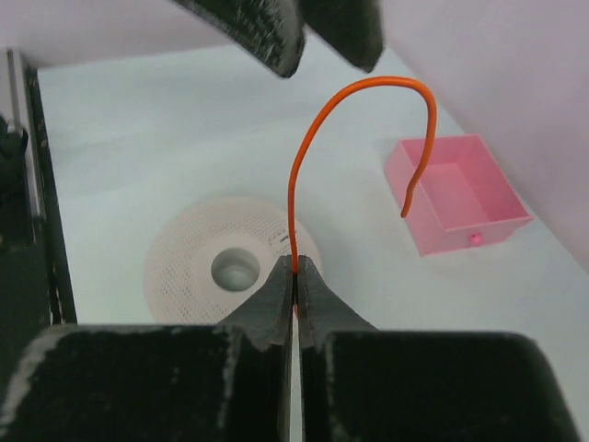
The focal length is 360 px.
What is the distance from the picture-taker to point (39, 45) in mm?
640

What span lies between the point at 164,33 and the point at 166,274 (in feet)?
1.812

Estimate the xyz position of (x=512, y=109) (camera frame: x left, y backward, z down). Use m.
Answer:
(-0.363, -0.606, -0.194)

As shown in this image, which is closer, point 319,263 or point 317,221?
point 319,263

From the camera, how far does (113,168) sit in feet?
1.745

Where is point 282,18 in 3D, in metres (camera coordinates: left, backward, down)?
(0.005, -0.105, -0.060)

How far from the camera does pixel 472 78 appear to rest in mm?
658

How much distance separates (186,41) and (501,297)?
2.452 feet

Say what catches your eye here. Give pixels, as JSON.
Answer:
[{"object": "wire", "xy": [359, 86]}]

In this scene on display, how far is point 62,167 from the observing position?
520 mm

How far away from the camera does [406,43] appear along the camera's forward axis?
778mm

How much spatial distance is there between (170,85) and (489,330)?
64.6cm

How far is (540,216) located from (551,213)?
0.019m

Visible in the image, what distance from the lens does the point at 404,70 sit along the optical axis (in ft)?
2.531

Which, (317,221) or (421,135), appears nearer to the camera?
(317,221)

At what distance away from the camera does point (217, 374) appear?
32mm

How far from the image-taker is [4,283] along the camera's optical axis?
1.379ft

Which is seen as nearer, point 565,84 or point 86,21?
point 565,84
